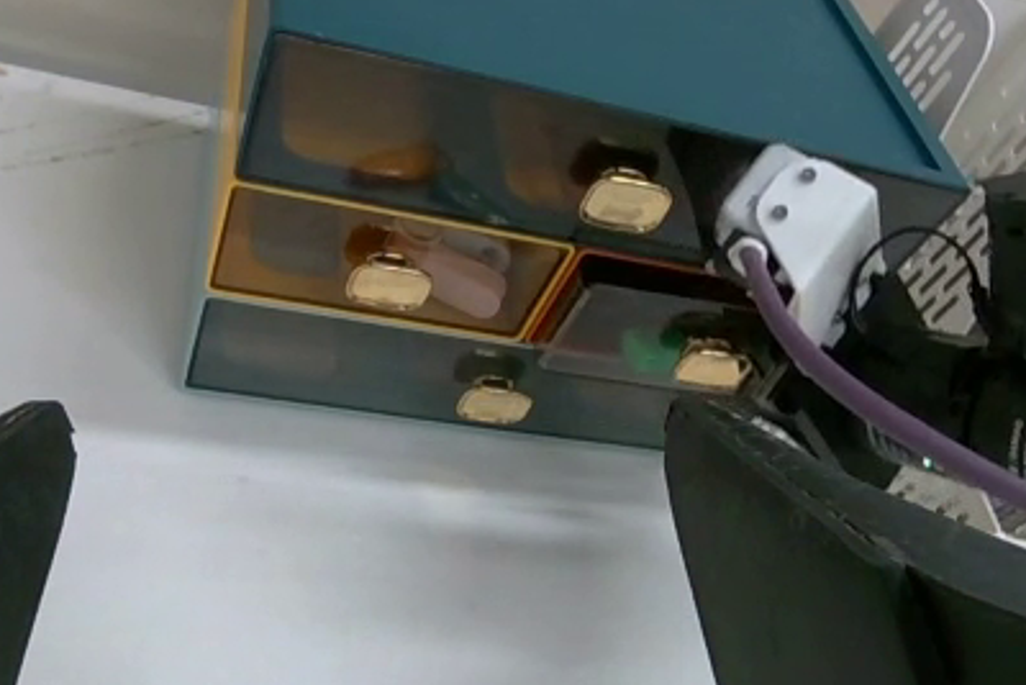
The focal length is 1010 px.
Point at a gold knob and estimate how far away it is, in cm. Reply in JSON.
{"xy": [624, 201], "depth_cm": 42.7}
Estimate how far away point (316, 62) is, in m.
0.381
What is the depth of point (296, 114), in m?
0.399
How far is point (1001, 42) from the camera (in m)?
0.578
